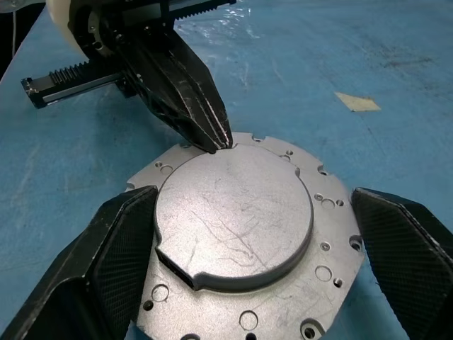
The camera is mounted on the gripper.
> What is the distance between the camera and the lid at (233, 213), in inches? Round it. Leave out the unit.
4
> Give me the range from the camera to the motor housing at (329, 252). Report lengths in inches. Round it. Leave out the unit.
3
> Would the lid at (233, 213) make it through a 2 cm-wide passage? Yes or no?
no
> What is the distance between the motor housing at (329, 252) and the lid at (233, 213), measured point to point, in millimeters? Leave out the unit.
32
